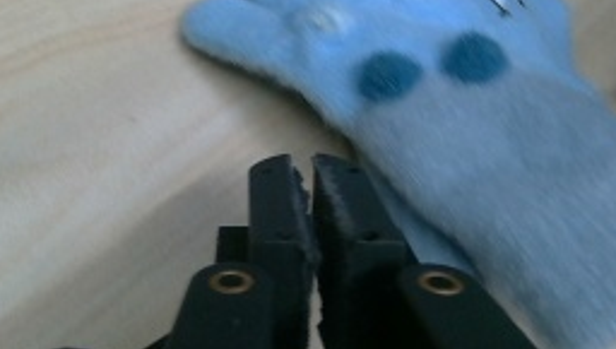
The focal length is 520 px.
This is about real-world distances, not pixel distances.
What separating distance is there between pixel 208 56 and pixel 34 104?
0.04 metres

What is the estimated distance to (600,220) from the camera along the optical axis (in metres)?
0.12

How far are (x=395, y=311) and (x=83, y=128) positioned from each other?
8.2cm

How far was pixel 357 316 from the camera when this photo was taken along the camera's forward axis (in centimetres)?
7.4

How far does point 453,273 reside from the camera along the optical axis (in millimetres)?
73

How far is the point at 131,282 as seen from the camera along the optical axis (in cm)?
10.6

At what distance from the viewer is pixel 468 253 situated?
99 millimetres

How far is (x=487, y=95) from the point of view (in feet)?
0.43

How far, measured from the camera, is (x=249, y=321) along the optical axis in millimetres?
61

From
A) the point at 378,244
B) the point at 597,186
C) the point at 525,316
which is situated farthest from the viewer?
the point at 597,186

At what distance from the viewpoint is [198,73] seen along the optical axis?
0.424ft

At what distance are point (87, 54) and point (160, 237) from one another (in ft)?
0.16

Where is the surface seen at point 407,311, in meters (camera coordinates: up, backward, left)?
(-0.017, -0.067, -0.012)

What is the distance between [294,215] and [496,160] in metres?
0.06

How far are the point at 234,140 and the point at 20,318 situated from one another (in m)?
0.06

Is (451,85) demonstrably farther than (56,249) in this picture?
Yes

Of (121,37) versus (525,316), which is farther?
(121,37)

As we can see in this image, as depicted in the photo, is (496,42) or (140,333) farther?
(496,42)

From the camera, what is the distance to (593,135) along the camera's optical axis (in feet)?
0.41

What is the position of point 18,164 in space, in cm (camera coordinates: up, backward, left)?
(0.2, -10.8, 6.3)

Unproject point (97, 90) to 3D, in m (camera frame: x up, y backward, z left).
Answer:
(0.020, -0.120, 0.050)

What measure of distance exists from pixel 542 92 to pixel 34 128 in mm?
116

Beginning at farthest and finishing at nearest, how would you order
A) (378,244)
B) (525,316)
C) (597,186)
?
(597,186)
(525,316)
(378,244)
